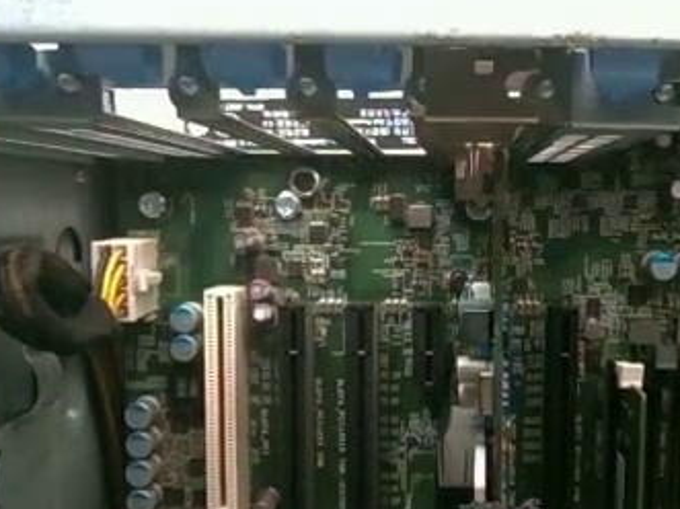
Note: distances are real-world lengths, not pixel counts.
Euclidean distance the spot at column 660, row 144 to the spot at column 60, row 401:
7.4 inches
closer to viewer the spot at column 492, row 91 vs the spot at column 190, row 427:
the spot at column 492, row 91
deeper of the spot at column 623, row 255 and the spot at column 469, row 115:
the spot at column 623, row 255
